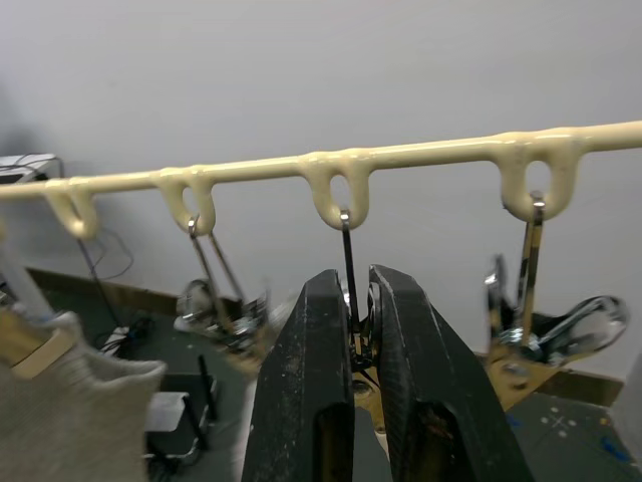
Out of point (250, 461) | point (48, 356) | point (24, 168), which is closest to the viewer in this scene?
point (250, 461)

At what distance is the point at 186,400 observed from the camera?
95.6 centimetres

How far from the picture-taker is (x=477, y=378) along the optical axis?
0.214 ft

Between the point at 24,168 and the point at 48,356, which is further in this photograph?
the point at 24,168

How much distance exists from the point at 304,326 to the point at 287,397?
0.57 inches

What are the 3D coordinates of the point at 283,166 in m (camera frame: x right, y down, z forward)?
(-0.012, -0.023, 0.124)

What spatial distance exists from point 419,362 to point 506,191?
0.239 ft

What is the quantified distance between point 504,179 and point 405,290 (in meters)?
0.05

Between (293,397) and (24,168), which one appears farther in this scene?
(24,168)

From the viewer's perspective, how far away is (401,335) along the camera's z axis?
2.82 inches

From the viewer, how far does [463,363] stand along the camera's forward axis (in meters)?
0.07

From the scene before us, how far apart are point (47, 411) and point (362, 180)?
6.39 inches

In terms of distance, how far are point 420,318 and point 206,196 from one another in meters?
0.09

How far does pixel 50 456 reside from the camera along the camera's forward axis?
0.17 m

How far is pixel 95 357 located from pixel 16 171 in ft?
3.06

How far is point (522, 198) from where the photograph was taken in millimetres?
118

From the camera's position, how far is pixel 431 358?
0.219ft

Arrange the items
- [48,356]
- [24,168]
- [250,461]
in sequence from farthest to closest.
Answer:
1. [24,168]
2. [48,356]
3. [250,461]

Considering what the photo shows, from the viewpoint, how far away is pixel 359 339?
0.284ft

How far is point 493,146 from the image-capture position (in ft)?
0.36

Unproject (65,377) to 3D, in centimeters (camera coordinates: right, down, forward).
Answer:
(-10.9, 5.9, 16.5)

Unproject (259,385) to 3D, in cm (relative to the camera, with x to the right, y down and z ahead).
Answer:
(-1.0, 2.5, 6.6)
